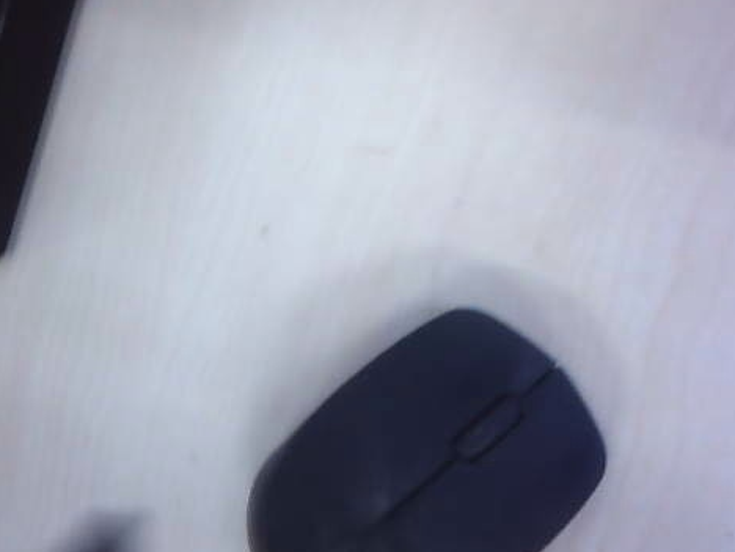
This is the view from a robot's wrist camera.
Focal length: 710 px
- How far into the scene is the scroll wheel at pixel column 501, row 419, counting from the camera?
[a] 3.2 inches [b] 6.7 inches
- [b] 6.7 inches
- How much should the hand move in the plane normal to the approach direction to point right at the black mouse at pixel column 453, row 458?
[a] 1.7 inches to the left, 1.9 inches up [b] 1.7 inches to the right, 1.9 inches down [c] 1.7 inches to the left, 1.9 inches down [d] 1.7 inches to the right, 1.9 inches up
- [b] 1.7 inches to the right, 1.9 inches down
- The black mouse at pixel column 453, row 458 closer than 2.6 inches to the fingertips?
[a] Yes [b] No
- [b] No
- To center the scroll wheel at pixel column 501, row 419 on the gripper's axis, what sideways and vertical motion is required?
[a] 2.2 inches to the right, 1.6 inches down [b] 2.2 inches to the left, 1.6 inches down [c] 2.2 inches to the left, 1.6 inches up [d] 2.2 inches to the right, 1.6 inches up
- [a] 2.2 inches to the right, 1.6 inches down
